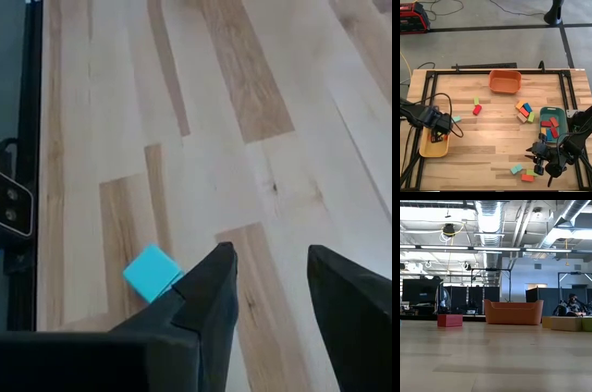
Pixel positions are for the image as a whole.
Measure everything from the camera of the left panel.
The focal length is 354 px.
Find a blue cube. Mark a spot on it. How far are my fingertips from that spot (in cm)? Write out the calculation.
Where the fingertips would meet: at (277, 258), depth ≈ 10.9 cm
Blue cube: at (152, 271), depth ≈ 23.3 cm
Forward = object depth - fingertip depth = 23.3 - 10.9 = 12.4 cm
Right of the fingertips ≈ -7.0 cm
Down from the fingertips ≈ 3.0 cm
Distance = √(forward² + right² + down²) = √(12.4² + (-7.0)² + 3.0²) = 14.6 cm
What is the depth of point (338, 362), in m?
0.08
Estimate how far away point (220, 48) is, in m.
0.37
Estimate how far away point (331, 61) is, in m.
0.35
